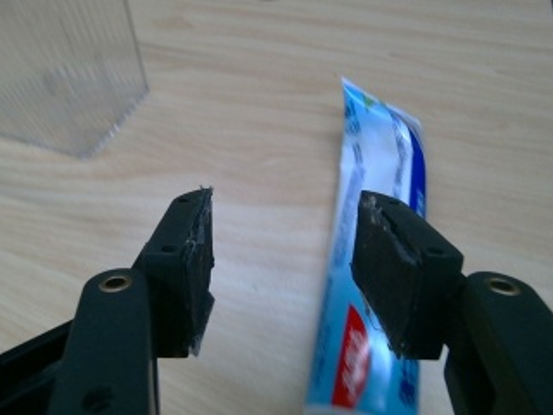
From this vantage point, how far off is point column 372, row 320 (mm)? Return JSON.
Answer: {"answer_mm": 134}
Depth to point column 408, row 56, please. Give it in mm. Return JSON.
Answer: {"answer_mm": 295}
distance from camera to point column 31, row 70 (mm)? Return JSON.
Answer: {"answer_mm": 181}
If I drew a straight line from point column 488, row 265 to point column 372, row 320, how long would it be (mm)? Return JSON.
Answer: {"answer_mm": 88}
